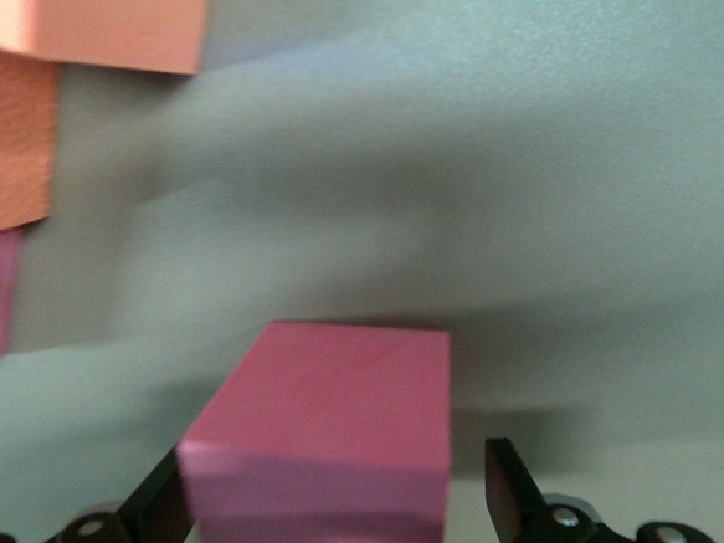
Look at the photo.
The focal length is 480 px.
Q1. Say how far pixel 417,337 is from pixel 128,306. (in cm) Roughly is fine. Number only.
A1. 10

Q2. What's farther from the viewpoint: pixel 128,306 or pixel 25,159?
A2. pixel 128,306

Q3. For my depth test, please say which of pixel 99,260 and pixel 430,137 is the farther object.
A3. pixel 99,260

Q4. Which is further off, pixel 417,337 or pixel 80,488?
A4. pixel 80,488

